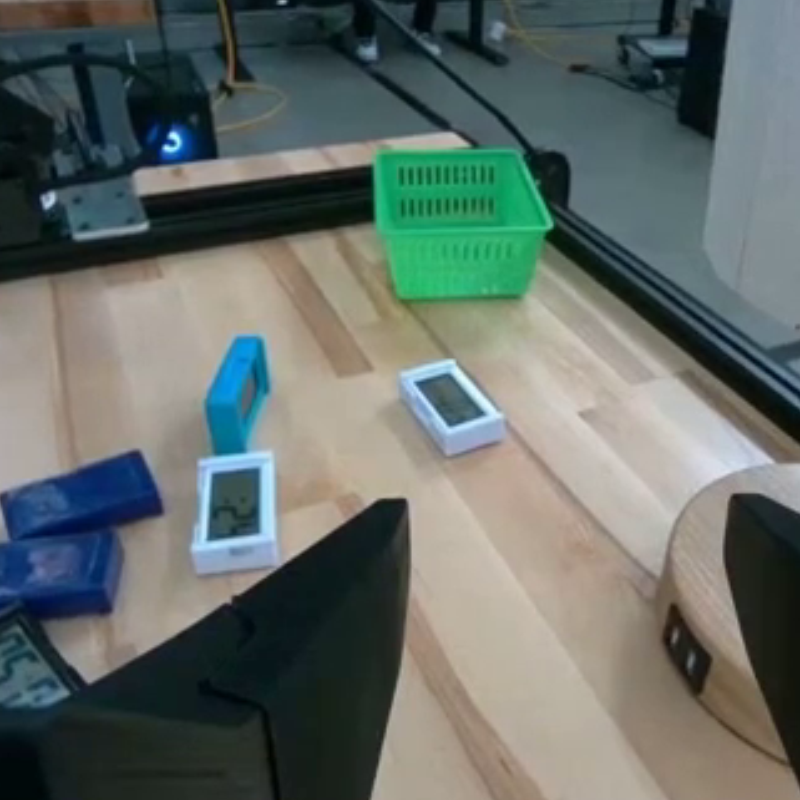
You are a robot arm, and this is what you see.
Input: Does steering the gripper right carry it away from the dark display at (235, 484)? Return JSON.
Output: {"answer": true}
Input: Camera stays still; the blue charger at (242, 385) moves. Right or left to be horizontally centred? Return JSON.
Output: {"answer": "right"}
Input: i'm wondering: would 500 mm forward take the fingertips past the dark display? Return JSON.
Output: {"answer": true}
